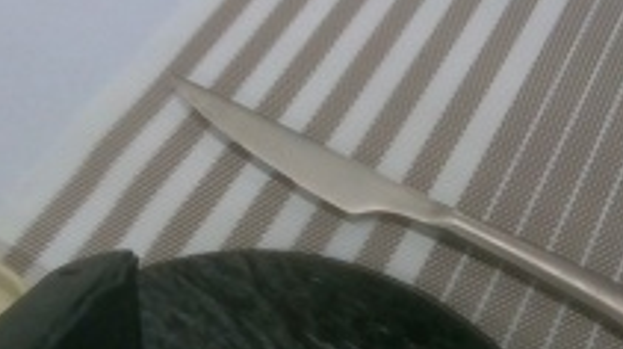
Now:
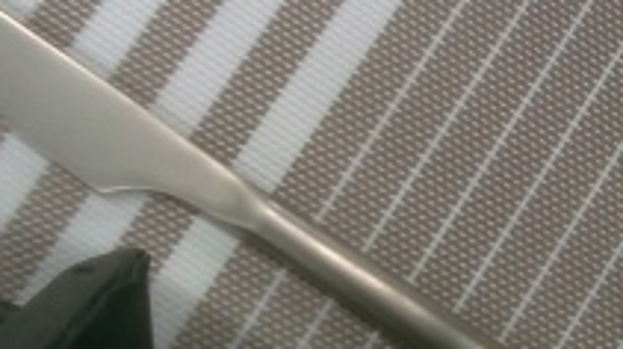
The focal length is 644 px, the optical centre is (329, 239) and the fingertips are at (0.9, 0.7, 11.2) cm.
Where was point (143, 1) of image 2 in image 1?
[366, 115]
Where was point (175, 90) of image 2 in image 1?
[390, 157]
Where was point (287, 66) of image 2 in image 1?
[453, 140]
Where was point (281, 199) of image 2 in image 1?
[461, 209]
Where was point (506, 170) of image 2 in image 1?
[593, 182]
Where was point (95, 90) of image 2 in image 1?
[343, 162]
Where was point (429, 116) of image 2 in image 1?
[540, 158]
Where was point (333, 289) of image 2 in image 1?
[499, 261]
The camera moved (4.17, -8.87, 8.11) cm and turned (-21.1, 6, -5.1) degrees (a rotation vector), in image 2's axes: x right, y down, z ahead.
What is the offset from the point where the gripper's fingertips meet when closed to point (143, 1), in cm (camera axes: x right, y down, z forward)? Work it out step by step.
Match in image 1: (366, 115)
Lens distortion: small
With the camera's turn undone = (366, 115) rotated by (21.1, -6, 5.1) degrees = (323, -161)
Shift in x = 323 - 143 = 180 px
Pixels from centre = 323 - 329 = -6 px
Depth = (focal length · move right - pixels from centre · move ahead) / shift = (644 · 4.17 - (-6) · 8.11) / 180 = (2685.48 - (-48.66)) / 180 = 2734.14 / 180 = 15.2 cm
Right of the camera = (x - centre x) · depth / focal length = (143 - 329) · 15.2 / 644 = -4.4 cm
Down from the camera = (y - centre y) · depth / focal length = (1 - 239) · 15.2 / 644 = -5.6 cm
Offset = (right, down, depth) - fingertips = (-4.4, -5.6, 15.2) - (0.9, 0.7, 11.2) = (-5.3, -6.3, 4.0) cm
Between the fingers? no
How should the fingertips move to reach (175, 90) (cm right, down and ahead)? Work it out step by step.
Match in image 1: (390, 157)
Lens distortion: small
With the camera's turn undone = (390, 157) rotated by (21.1, -6, 5.1) degrees = (344, -104)
Shift in y = -104 - 90 = -194 px
Pixels from centre = -104 - 239 = -343 px
Depth = (focal length · move down - pixels from centre · move ahead) / shift = (644 · (-8.87) - (-343) · 8.11) / (-194) = (-5712.28 - (-2781.73)) / (-194) = -2930.55 / (-194) = 15.1 cm
Right of the camera = (x - centre x) · depth / focal length = (175 - 329) · 15.1 / 644 = -3.6 cm
Down from the camera = (y - centre y) · depth / focal length = (90 - 239) · 15.1 / 644 = -3.5 cm
Offset = (right, down, depth) - fingertips = (-3.6, -3.5, 15.1) - (0.9, 0.7, 11.2) = (-4.5, -4.2, 3.9) cm
Between the fingers? no
